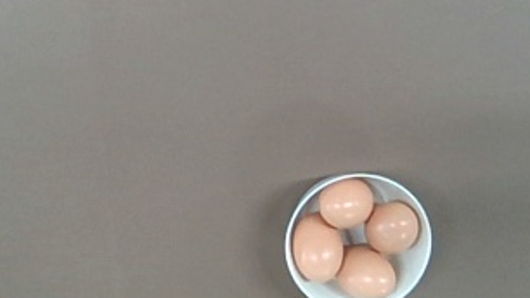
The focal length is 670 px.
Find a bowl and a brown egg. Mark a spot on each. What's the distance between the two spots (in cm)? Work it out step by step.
Bowl: pixel (411, 262), depth ≈ 53.7 cm
Brown egg: pixel (316, 245), depth ≈ 53.0 cm
Gap in the image plane ≈ 7.9 cm
Depth gap = 53.7 − 53.0 = 0.7 cm
Distance = √(gap in the image plane² + depth gap²) = √(7.9² + 0.7²) = 7.9 cm
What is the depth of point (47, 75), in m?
0.560
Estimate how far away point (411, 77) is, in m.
0.563
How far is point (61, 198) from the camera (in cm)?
57.5
